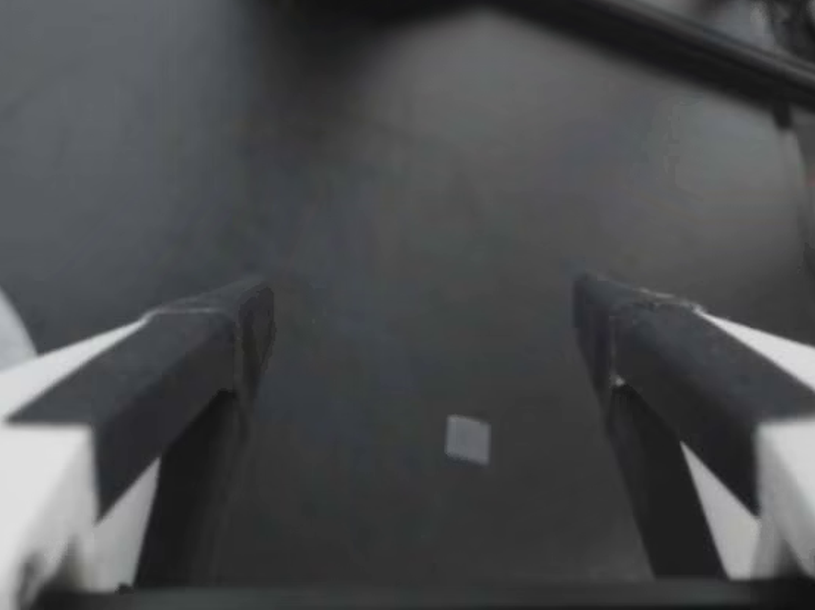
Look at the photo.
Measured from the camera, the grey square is 15 inches away.
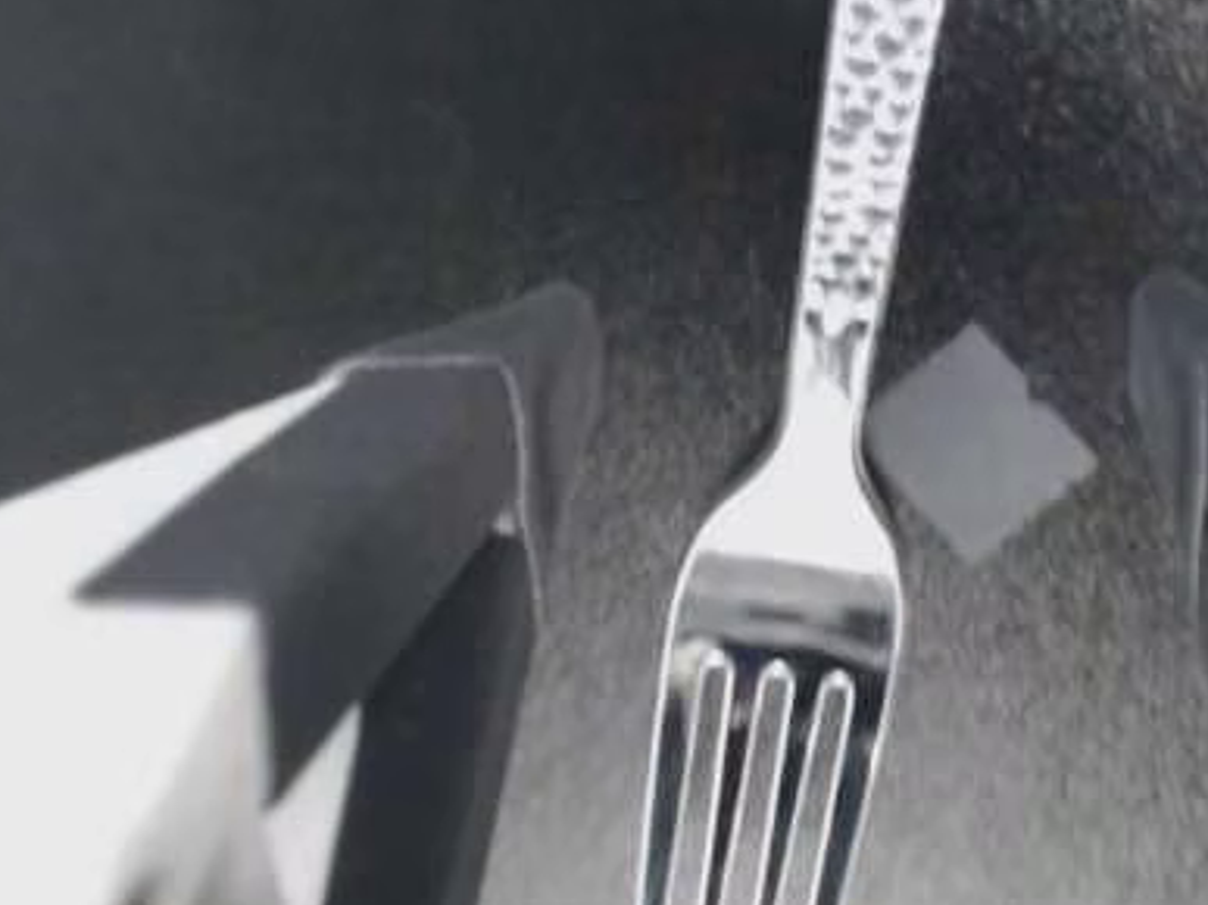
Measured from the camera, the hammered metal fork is 8 inches away.
